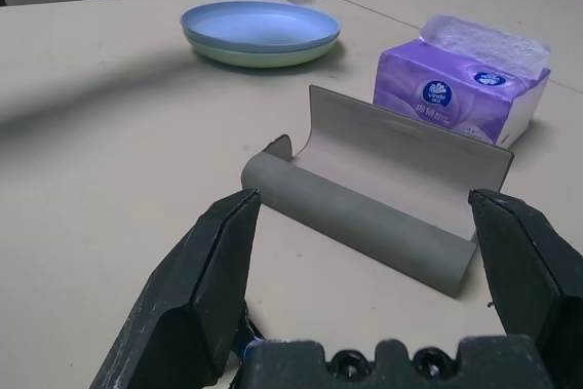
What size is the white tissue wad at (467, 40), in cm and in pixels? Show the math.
Real size ≈ 10.8 cm
Opposite edges: (422, 28), (545, 63)
Size in the image = √((545 - 422)² + (63 - 28)²) = 128 px
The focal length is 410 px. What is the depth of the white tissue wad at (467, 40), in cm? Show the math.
Depth = focal length × real size / size in the image = 410 × 10.8 / 128 = 34.6 cm
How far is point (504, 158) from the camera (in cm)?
25.0
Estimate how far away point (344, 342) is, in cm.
19.6
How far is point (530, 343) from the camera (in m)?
0.062
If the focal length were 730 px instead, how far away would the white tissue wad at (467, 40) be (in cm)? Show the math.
Depth = focal length × real size / size in the image = 730 × 10.8 / 128 = 61.6 cm
